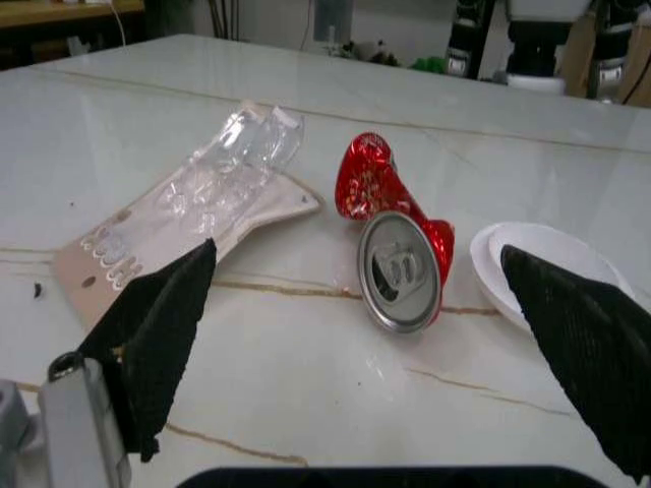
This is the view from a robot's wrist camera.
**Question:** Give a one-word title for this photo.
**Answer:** Crushed

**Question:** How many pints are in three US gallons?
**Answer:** 24 pints

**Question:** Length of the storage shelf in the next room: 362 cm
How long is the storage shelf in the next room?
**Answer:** The storage shelf in the next room is 362 cm long.

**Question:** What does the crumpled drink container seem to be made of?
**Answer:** It seems to be made of thin metal, probably aluminum.

**Question:** Range to the red can located at (394, 239) in meters? Reply in plain English.
**Answer:** I'd estimate 0.18 m.

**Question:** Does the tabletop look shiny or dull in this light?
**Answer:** It looks shiny, with soft reflections on its pale surface.

**Question:** Compute the depth of the point located at (561, 252) in camera coordinates. Give it in meters. Reply in plain English.
**Answer:** The depth is 0.23 m.

**Question:** The red can located at (394, 239) is how far from the point located at (561, 252) in meters? Reply in plain English.
**Answer:** Roughly 0.14 m in a straight line.

**Question:** what's the gap in depth from pixel (230, 352) to pixel (202, 180)
Give it in meters. Reply in plain English.
**Answer:** Pixel (202, 180) sits 0.08 m further back.

